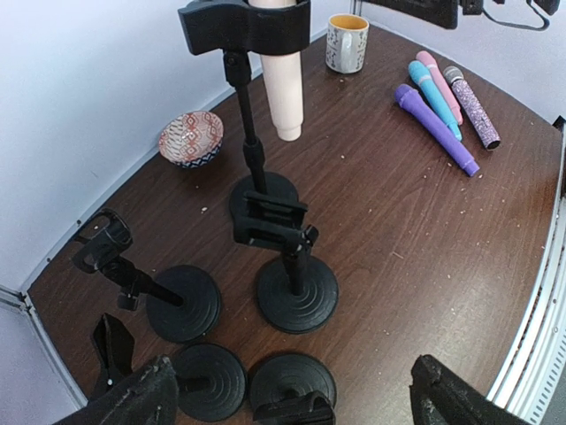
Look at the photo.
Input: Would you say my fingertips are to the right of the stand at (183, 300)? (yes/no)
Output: yes
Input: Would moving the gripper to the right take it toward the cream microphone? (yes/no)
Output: no
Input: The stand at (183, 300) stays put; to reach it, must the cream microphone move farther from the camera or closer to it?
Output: farther
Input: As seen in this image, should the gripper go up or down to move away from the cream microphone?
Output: down
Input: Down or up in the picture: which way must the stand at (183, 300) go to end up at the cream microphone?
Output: up
